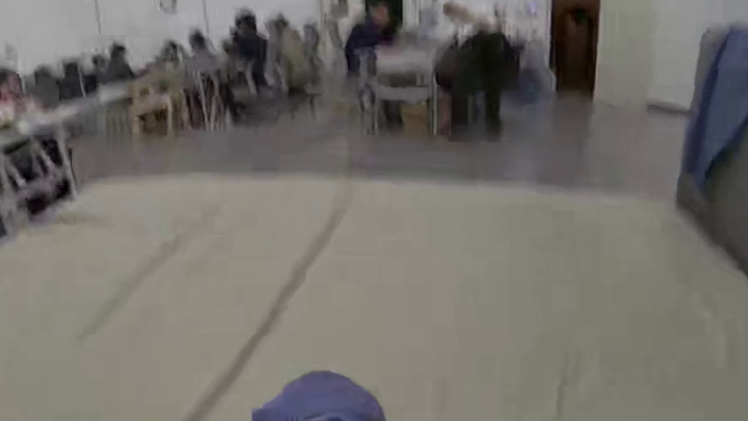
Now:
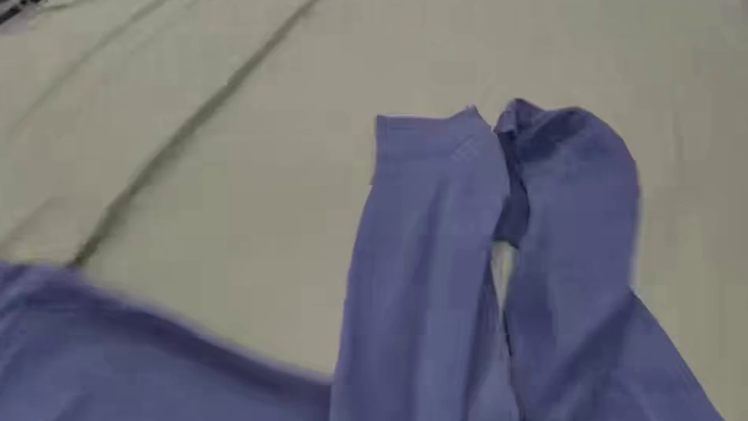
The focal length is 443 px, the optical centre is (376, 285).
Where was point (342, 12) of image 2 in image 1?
[321, 285]
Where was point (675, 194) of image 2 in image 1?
out of view
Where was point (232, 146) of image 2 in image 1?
[245, 408]
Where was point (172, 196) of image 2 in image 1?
out of view
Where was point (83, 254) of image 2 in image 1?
out of view
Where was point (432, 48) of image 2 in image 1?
[384, 325]
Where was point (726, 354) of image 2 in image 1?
out of view
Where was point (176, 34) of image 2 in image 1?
[196, 291]
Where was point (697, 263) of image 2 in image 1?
out of view
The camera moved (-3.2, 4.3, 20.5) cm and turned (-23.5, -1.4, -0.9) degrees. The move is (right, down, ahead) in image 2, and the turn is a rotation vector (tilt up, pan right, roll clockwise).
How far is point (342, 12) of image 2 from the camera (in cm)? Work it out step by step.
Match in image 1: (321, 285)
Lens distortion: too large to triangulate
Estimated depth ≈ 50.2 cm
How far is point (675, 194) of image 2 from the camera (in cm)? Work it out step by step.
Match in image 1: out of view, so can't triangulate
Estimated depth ≈ 29.5 cm
